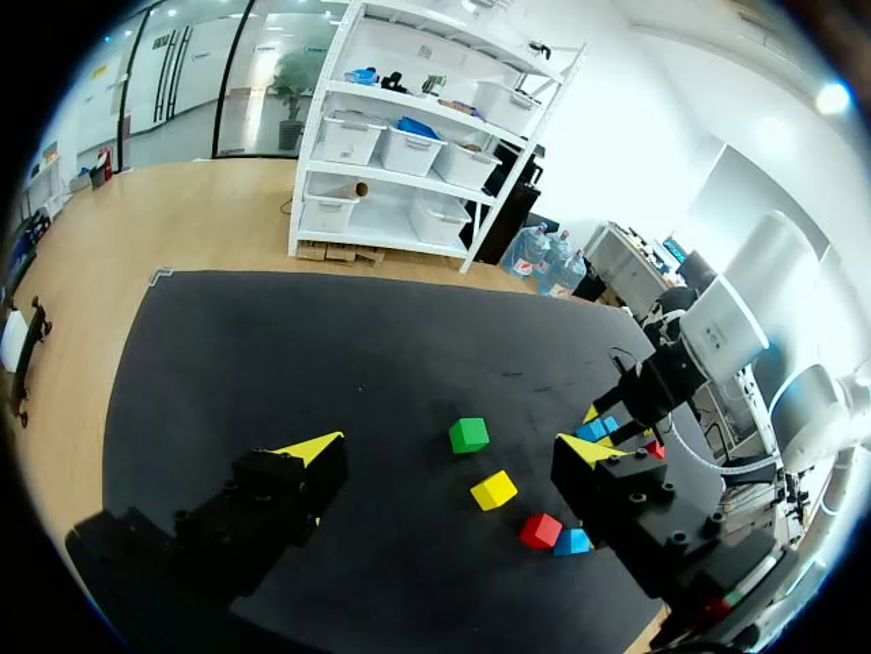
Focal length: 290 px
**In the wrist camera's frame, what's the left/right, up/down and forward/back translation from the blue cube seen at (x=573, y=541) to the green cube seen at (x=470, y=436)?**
left by 11.5 centimetres, up by 12.2 centimetres, forward by 5.3 centimetres

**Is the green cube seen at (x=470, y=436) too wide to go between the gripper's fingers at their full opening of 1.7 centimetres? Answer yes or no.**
yes

